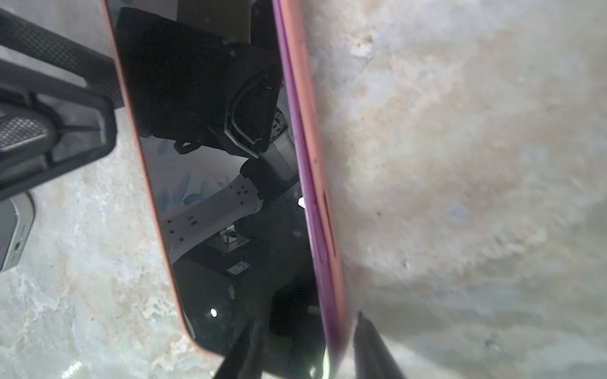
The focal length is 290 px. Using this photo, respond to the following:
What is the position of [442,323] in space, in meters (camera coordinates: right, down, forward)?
(0.044, 0.039, 0.094)

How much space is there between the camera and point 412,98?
8.0 centimetres

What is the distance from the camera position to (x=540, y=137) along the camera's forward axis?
71 mm

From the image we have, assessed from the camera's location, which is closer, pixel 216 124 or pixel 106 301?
pixel 216 124

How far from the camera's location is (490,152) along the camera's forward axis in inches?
3.00

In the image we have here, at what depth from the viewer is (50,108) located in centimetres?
7.3

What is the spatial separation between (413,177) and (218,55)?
0.223 ft

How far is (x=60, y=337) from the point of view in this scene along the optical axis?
0.653 feet

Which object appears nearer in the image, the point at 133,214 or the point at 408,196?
the point at 408,196

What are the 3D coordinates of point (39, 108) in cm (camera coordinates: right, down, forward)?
(-6.5, -1.9, 7.2)

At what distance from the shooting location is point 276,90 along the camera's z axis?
8.3cm

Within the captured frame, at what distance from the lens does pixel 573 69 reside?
0.065 m

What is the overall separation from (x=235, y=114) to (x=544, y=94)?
0.083 meters

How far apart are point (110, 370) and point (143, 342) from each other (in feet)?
0.148

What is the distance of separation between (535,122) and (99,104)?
112 millimetres

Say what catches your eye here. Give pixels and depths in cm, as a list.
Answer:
- small white sticker (239, 267): 10.3 cm
- phone (220, 135): 9.4 cm

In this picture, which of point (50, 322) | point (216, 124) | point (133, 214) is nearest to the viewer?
point (216, 124)

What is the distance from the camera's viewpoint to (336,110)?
89 mm
